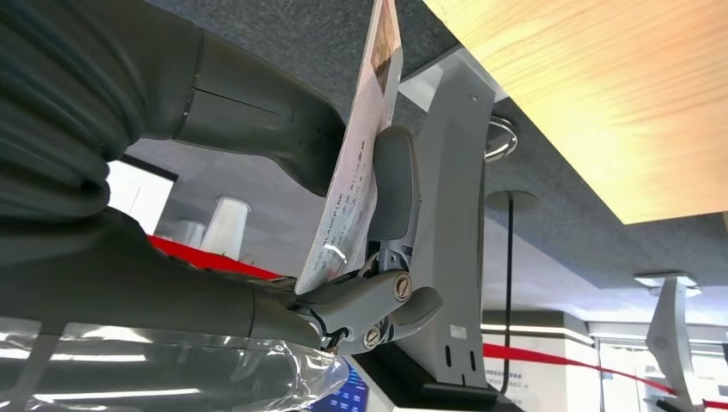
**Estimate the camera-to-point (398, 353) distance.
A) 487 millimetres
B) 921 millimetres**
B

